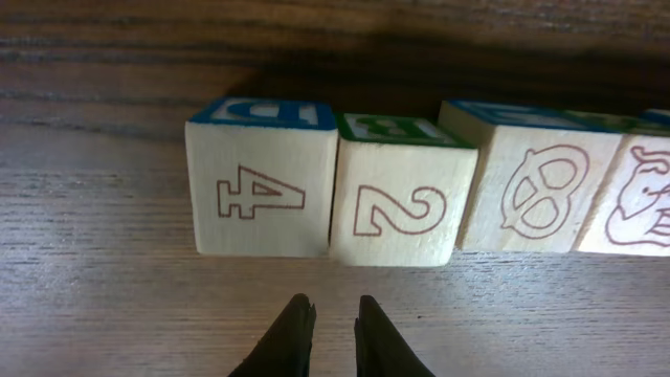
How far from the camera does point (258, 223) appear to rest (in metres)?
0.069

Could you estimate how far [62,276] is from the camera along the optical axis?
11.2 centimetres

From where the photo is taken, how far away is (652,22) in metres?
0.092

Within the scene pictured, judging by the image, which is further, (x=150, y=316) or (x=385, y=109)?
(x=150, y=316)

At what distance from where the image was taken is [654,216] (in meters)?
0.078

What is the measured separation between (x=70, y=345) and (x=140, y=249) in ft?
0.173

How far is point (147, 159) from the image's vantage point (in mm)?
98

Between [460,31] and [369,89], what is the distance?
0.028 m

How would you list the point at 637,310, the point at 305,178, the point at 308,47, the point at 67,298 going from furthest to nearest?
the point at 637,310 > the point at 67,298 > the point at 308,47 > the point at 305,178

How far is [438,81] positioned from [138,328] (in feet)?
0.432

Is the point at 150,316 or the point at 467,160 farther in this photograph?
the point at 150,316

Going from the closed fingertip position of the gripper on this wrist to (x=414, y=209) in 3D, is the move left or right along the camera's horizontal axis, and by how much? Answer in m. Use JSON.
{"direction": "right", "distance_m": 0.017}

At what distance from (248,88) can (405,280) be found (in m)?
0.083

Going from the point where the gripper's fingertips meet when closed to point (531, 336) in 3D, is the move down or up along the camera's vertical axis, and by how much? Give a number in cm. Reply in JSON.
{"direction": "down", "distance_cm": 2.7}

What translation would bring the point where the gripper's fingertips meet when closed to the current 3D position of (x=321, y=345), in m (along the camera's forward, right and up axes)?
(0.038, -0.004, -0.027)

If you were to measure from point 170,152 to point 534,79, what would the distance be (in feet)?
0.348

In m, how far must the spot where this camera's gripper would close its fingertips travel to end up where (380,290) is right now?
0.034

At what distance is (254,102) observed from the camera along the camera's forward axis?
0.087 metres

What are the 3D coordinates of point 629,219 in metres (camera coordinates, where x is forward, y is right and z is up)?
(0.078, 0.069, -0.007)

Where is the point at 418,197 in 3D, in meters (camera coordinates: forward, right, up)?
(0.068, 0.017, -0.002)

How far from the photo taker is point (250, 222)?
2.71 inches

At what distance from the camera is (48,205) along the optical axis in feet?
0.332

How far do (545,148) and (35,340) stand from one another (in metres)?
0.172

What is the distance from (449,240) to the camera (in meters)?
0.073

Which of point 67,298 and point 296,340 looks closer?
point 296,340

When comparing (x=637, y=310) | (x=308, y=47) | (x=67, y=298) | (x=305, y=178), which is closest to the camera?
(x=305, y=178)

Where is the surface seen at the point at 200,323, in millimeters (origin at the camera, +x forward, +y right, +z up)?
(124, -48, -50)
